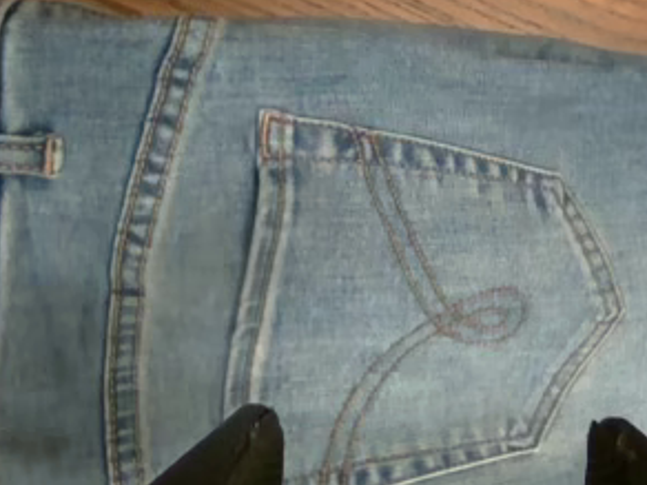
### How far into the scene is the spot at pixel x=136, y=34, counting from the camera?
20.9 centimeters.

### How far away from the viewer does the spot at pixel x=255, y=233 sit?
24.2 centimeters.

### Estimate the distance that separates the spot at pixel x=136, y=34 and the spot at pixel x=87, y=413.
11.9 centimeters.

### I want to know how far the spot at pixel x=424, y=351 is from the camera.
27.2 centimeters.

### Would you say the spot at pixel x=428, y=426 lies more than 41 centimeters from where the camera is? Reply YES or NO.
NO.

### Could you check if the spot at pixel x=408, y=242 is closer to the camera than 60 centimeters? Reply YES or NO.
YES.

